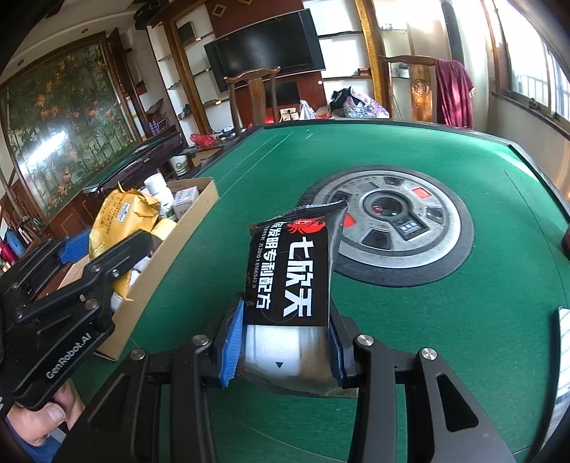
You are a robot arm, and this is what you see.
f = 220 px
camera-to-black pouch at pixel [292, 271] distance: 11.1 cm
camera-to-pixel [415, 341] distance: 13.0 cm
camera-to-pixel [166, 93] distance: 220.9 cm
camera-to-pixel [138, 102] distance: 225.7 cm
camera-to-pixel [164, 272] distance: 24.7 cm
